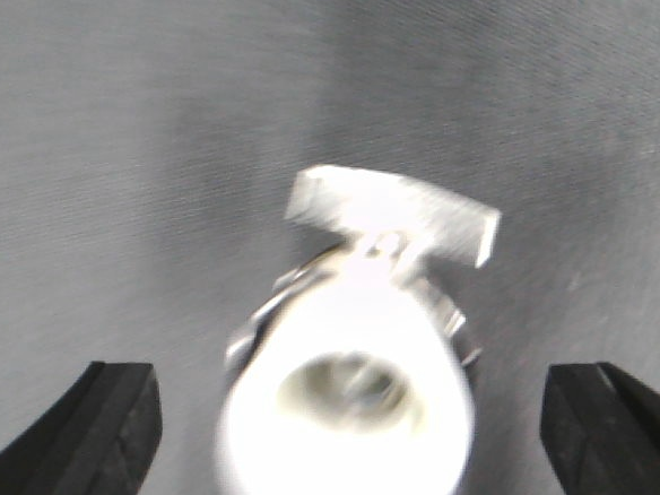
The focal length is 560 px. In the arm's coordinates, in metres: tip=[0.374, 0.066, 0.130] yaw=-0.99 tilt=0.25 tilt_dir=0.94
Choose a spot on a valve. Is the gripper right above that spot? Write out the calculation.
Valve: pixel (353, 394)
Spot straight below the gripper: (356, 368)
Gap right in the picture ≈ -0.003 m
Gap up in the picture ≈ -0.025 m
Picture right, in the arm's axes = (cos(yaw), sin(yaw)) = (cos(-0.99), sin(-0.99)) = (0.549, -0.836)
Picture up, in the arm's axes = (-sin(yaw), cos(yaw)) = (0.836, 0.549)
Move = gap right · picture right + gap up · picture up = -0.003 · (0.549, -0.836) + (-0.025) · (0.836, 0.549) = (-0.023, -0.011) m
New position = tip + move = (0.374, 0.066) + (-0.023, -0.011) = (0.351, 0.055) m
Distance to move = √((-0.023)² + (-0.011)²) = 0.025 m
Lined up (within 0.02 m)? 0.025 ≥ 0.02, so no
